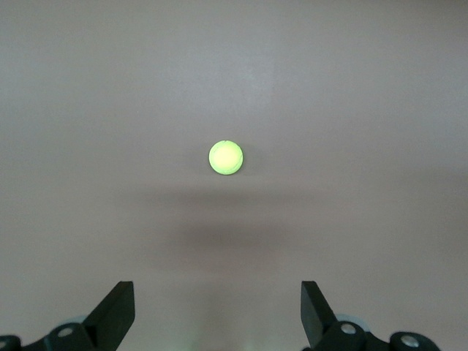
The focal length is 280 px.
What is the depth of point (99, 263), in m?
0.62
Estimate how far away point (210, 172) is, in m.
0.59
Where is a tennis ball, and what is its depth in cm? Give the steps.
Position in the image: (224, 158)
Endpoints: (208, 157), (243, 157)
Size in the image = 243 − 208 = 35 px
Actual size ≈ 6.7 cm
Depth = focal length × actual size ÷ size in the image = 280 × 6.7 ÷ 35 = 53.6 cm
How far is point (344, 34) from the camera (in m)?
0.54
